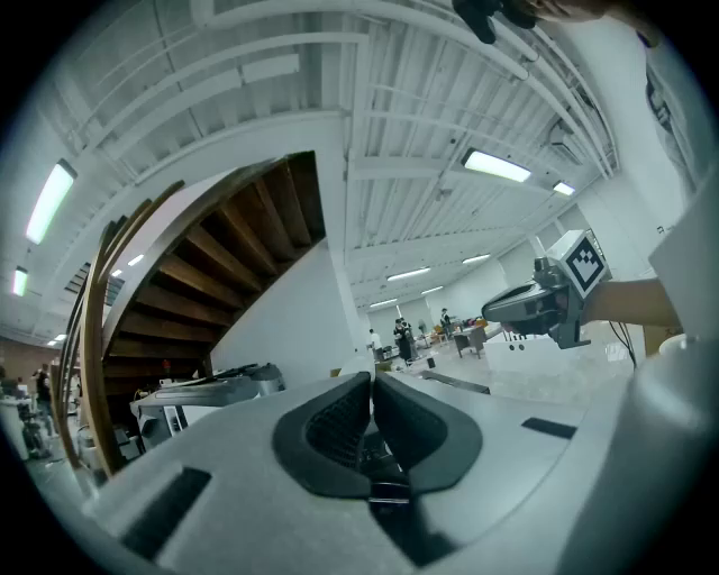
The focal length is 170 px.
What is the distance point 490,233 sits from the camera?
11.574 feet

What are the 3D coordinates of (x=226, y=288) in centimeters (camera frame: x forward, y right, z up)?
(140.6, -138.5, 0.0)

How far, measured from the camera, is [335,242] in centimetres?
215.7

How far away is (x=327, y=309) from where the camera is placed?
196.8 cm

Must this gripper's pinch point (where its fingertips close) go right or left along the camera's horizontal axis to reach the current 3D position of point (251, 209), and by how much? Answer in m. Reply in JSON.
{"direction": "left", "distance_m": 0.899}

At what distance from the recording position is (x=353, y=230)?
2439 mm

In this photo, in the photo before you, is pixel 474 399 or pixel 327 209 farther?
pixel 327 209

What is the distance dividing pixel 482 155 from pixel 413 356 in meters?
5.239

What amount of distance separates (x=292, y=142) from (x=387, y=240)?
2.289m

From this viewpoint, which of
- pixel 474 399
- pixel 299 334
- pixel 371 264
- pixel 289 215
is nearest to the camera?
pixel 474 399

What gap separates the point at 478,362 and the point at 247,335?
4.397 m

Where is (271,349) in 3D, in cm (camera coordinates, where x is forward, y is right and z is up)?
(169.6, -106.1, -69.4)

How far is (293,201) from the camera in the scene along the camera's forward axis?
1361 millimetres

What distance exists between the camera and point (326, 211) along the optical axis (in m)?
1.596

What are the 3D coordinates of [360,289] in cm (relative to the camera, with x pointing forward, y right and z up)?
(473.7, -16.6, -3.2)

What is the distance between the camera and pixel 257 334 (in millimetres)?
1714

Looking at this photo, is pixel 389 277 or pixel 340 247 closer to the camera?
pixel 340 247

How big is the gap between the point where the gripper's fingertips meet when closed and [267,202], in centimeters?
152.0

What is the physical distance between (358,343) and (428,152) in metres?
2.385

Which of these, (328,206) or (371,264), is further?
(371,264)

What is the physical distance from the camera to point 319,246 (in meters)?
2.178

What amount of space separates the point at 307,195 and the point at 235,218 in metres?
0.757

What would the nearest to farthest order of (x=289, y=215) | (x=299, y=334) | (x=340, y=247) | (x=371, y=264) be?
(x=289, y=215)
(x=299, y=334)
(x=340, y=247)
(x=371, y=264)

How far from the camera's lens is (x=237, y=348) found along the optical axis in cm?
162.3

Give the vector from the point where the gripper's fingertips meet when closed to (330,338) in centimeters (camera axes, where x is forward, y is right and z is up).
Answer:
(176.8, -41.1, -52.8)

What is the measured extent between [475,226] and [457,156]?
2.421 m

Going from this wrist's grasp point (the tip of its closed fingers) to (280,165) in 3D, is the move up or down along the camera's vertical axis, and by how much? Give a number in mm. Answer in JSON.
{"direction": "up", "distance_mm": 951}
